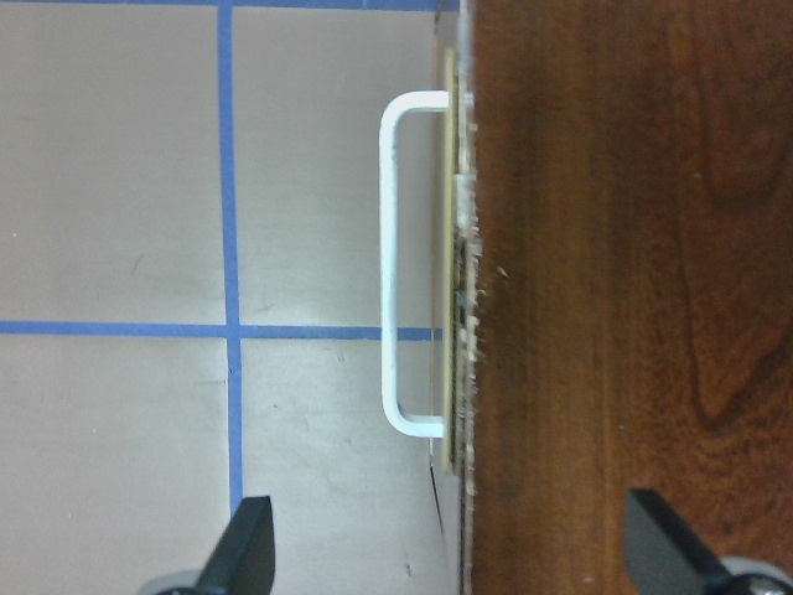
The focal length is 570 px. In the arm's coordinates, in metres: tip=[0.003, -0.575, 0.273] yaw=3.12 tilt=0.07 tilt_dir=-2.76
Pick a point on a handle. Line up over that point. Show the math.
Handle: pixel (423, 427)
Where the gripper would land: (394, 344)
Offset right in the picture ≈ 0.011 m
Offset up in the picture ≈ -0.031 m
Picture right, in the arm's axes = (cos(yaw), sin(yaw)) = (cos(3.12), sin(3.12)) = (-1.000, 0.022)
Picture up, in the arm's axes = (-sin(yaw), cos(yaw)) = (-0.022, -1.000)
Move = offset right × picture right + offset up × picture up = 0.011 × (-1.000, 0.022) + (-0.031) × (-0.022, -1.000) = (-0.010, 0.031) m
Target = tip + move = (0.003, -0.575) + (-0.010, 0.031) = (-0.007, -0.544) m
Distance to move = √((-0.010)² + 0.031²) = 0.033 m
Lined up before the move (within 0.02 m)? 0.033 ≥ 0.02, so no
